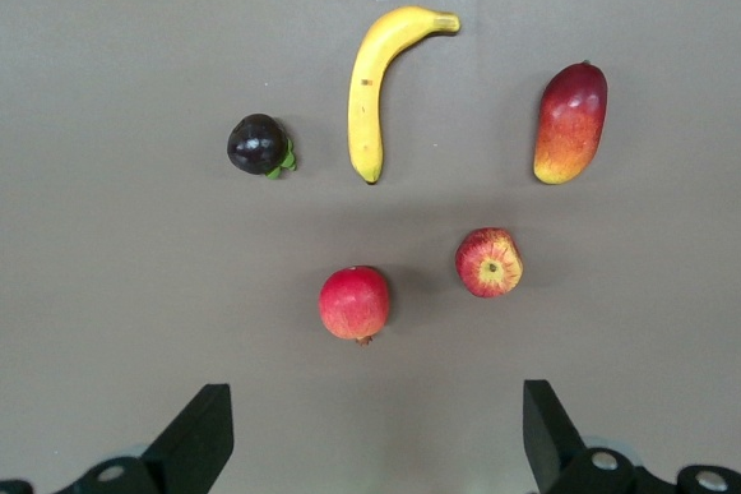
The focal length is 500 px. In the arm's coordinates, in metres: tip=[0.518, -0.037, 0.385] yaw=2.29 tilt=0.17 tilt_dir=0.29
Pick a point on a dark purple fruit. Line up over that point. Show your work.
Dark purple fruit: at (259, 143)
Where the gripper would land: (427, 177)
Error right in the image ≈ -0.165 m
Error up in the image ≈ 0.046 m
Image right, in the arm's axes = (cos(yaw), sin(yaw)) = (cos(2.29), sin(2.29)) = (-0.659, 0.752)
Image up, in the arm's axes = (-sin(yaw), cos(yaw)) = (-0.752, -0.659)
Move = error right × image right + error up × image up = -0.165 × (-0.659, 0.752) + 0.046 × (-0.752, -0.659) = (0.074, -0.154) m
Target = tip + move = (0.518, -0.037) + (0.074, -0.154) = (0.592, -0.191) m
Length of the move = √(0.074² + (-0.154)²) = 0.171 m
Lined up to begin with (within 0.02 m)? 0.171 ≥ 0.02, so no
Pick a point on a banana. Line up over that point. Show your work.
Banana: at (403, 27)
Where the gripper would land: (427, 177)
Error right in the image ≈ -0.020 m
Error up in the image ≈ 0.155 m
Image right, in the arm's axes = (cos(yaw), sin(yaw)) = (cos(2.29), sin(2.29)) = (-0.659, 0.752)
Image up, in the arm's axes = (-sin(yaw), cos(yaw)) = (-0.752, -0.659)
Move = error right × image right + error up × image up = -0.020 × (-0.659, 0.752) + 0.155 × (-0.752, -0.659) = (-0.103, -0.117) m
Target = tip + move = (0.518, -0.037) + (-0.103, -0.117) = (0.415, -0.154) m
Length of the move = √((-0.103)² + (-0.117)²) = 0.156 m
Lined up to begin with (within 0.02 m)? 0.156 ≥ 0.02, so no
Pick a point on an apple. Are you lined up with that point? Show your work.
Apple: at (489, 261)
Where the gripper would land: (427, 177)
Error right in the image ≈ 0.064 m
Error up in the image ≈ -0.073 m
Image right, in the arm's axes = (cos(yaw), sin(yaw)) = (cos(2.29), sin(2.29)) = (-0.659, 0.752)
Image up, in the arm's axes = (-sin(yaw), cos(yaw)) = (-0.752, -0.659)
Move = error right × image right + error up × image up = 0.064 × (-0.659, 0.752) + (-0.073) × (-0.752, -0.659) = (0.013, 0.096) m
Target = tip + move = (0.518, -0.037) + (0.013, 0.096) = (0.531, 0.059) m
Length of the move = √(0.013² + 0.096²) = 0.097 m
Lined up (within 0.02 m)? 0.097 ≥ 0.02, so no
